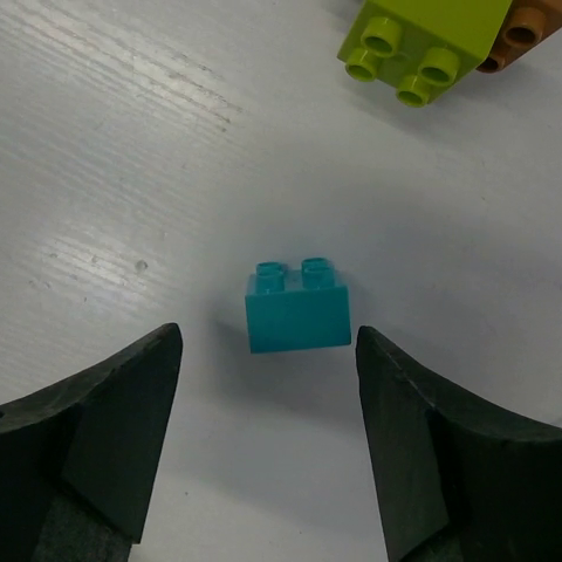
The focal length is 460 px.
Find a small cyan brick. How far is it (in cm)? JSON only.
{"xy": [299, 307], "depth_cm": 13.9}
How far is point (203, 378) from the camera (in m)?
0.17
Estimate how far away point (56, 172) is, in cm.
15.5
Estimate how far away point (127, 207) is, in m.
0.16
